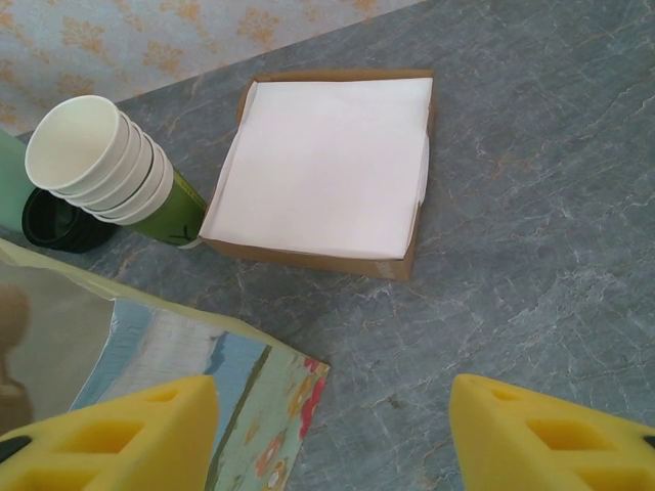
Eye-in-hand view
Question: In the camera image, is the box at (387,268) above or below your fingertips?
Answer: above

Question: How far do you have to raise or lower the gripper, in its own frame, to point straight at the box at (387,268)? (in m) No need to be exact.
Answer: down 0.11

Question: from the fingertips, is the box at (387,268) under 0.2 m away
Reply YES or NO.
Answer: NO

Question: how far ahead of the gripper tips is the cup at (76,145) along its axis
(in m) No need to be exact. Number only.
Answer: 0.28

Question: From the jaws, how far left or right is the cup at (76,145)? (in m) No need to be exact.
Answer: left 0.22

